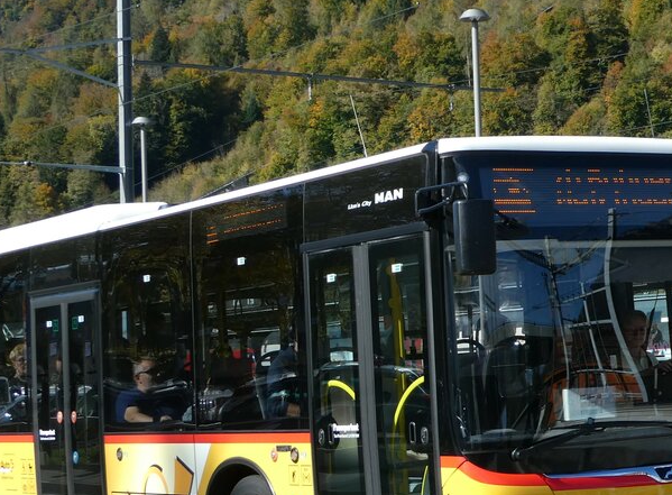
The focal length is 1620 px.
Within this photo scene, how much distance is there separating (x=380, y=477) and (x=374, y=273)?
48.1 inches

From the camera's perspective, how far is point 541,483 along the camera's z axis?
29.1ft

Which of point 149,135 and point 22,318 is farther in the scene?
point 149,135

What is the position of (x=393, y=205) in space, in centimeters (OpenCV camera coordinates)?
(34, -25, 970)

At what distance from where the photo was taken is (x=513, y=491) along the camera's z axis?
8.82 m

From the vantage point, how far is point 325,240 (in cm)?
1028

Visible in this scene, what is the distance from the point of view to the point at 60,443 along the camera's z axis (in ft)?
44.0

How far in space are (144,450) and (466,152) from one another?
415cm

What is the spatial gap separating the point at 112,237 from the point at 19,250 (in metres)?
1.79

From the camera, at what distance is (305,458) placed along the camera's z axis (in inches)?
404

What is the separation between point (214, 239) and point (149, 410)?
1.53 meters

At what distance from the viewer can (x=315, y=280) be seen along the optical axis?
1034cm

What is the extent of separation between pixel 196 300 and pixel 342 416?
2.03 meters

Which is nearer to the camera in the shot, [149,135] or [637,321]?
[637,321]

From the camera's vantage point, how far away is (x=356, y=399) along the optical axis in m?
9.87

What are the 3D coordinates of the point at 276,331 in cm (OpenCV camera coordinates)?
(-39, 55, 1066)

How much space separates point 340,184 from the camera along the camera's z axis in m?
10.2

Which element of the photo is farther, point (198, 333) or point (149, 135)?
point (149, 135)

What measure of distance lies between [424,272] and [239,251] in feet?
7.15

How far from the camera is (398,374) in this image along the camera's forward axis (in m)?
9.48

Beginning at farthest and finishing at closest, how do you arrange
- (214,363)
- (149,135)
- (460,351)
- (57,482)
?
(149,135) → (57,482) → (214,363) → (460,351)

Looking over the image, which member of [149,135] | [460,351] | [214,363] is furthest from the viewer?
[149,135]

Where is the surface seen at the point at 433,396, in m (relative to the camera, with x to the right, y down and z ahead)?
(0.55, 0.84, 9.14)
